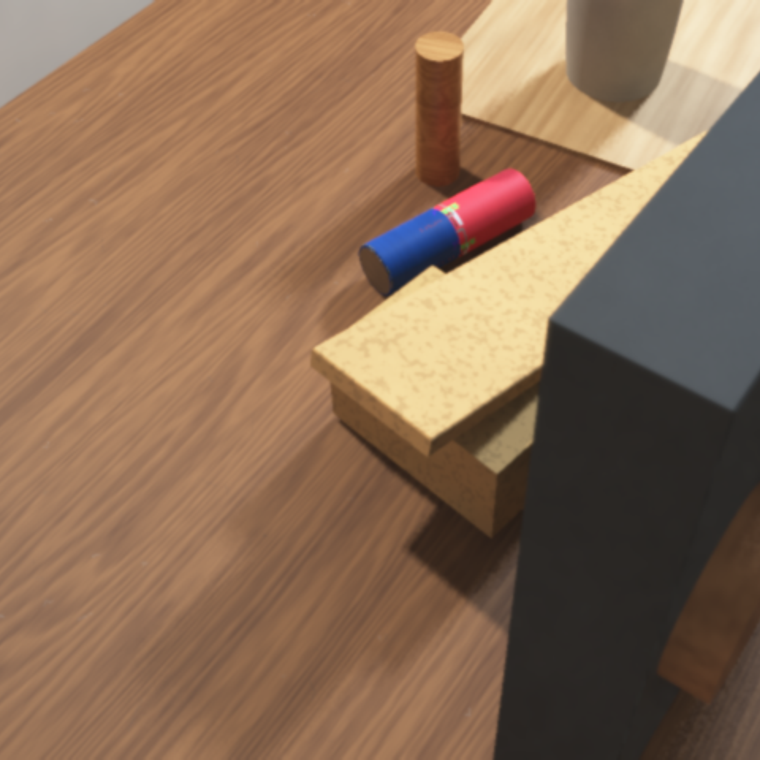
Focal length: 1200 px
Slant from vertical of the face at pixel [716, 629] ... 36°
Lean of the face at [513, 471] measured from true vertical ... 1°
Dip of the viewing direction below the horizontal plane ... 51°
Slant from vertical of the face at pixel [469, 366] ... 78°
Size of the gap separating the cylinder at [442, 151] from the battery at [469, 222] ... 1.9 cm
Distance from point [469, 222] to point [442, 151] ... 4.2 cm
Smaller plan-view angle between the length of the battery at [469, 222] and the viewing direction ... 55°
